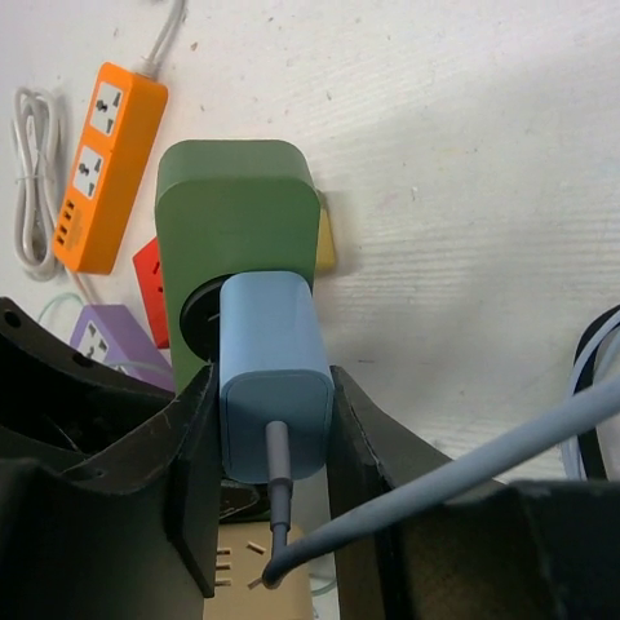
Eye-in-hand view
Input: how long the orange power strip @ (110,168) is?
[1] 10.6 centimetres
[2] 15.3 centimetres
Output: 2
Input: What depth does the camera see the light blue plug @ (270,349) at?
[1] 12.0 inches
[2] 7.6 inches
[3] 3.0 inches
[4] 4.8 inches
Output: 4
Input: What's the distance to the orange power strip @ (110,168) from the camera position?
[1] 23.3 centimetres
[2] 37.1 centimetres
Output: 2
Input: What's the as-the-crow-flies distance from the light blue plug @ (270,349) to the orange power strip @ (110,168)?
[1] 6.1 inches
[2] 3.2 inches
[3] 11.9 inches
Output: 3
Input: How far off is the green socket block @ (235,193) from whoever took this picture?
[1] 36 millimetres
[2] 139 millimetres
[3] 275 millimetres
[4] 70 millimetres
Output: 2
